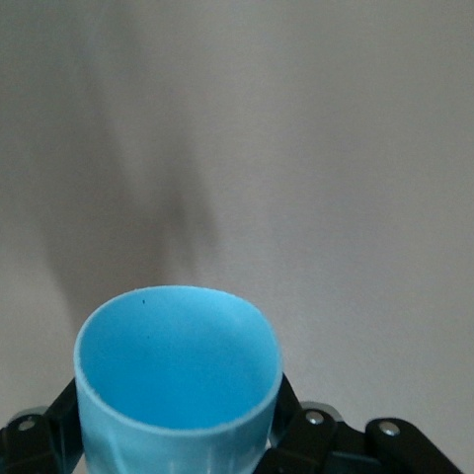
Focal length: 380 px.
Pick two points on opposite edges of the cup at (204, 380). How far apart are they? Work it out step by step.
True size ≈ 6.6 cm
Edges: (76, 380), (280, 380)
Size in pixels = 280 - 76 = 204 px
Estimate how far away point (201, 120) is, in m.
0.22
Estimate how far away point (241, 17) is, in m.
0.21
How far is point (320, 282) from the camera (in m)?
0.24
